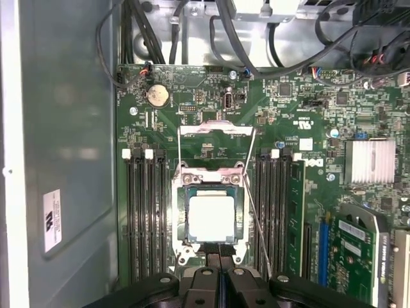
Q1. Give me the range from the camera to the spot at pixel [342, 166]. Answer in cm.
A1. 25.7 cm from the camera.

Q2. What's the range from the camera to the plate at [214, 130]? Answer in cm.
A2. The camera is 25.1 cm from the plate at [214, 130].

Q3. Along the viewing direction, how far away is the cpu at [211, 217]? Answer in cm.
A3. Approximately 24.4 cm.

Q4. Please tell me the depth of the spot at pixel [331, 87] as seen from the camera. Answer in cm.
A4. 25.2 cm or so.

Q5. Give me the range from the camera to the board at [275, 109]. Answer in cm.
A5. Estimated at 25.0 cm.

Q6. Quick one: depth of the socket at [211, 186]? Answer in cm.
A6. Looks like 24.7 cm.

Q7. Along the viewing direction, how far away is the spot at pixel [354, 153]? Answer in cm.
A7. Roughly 24.6 cm.

